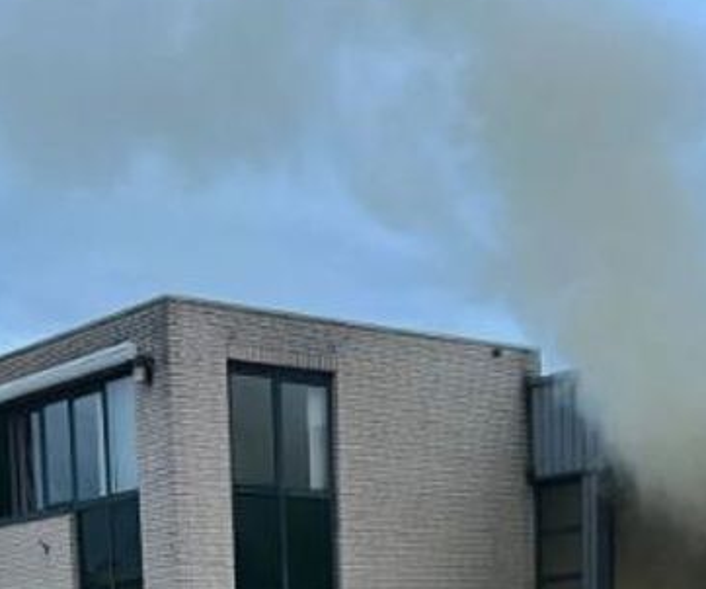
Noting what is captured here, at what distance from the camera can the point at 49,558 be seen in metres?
18.2

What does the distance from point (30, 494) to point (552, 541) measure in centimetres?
633

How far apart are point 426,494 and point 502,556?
4.46ft

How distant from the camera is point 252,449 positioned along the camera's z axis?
56.3 feet

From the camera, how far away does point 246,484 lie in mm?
17016

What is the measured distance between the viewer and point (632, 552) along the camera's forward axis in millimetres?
18743

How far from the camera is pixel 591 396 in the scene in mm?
17328

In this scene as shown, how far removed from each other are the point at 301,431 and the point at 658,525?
169 inches

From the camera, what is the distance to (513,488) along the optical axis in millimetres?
18934

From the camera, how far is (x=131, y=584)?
55.7ft

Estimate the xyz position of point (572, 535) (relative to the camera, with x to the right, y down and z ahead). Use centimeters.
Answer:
(259, 285, 1865)

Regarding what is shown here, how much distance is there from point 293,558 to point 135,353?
2.88m

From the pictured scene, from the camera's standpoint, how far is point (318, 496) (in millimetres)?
17572

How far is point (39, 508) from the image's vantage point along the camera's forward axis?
18.7 meters

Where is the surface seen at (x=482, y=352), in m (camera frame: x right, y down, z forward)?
(1.54, 0.69, 18.91)

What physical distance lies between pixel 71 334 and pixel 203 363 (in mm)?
2107

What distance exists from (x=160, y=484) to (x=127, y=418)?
1.13 metres

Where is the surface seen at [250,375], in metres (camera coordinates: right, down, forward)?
(-1.12, 0.89, 17.26)
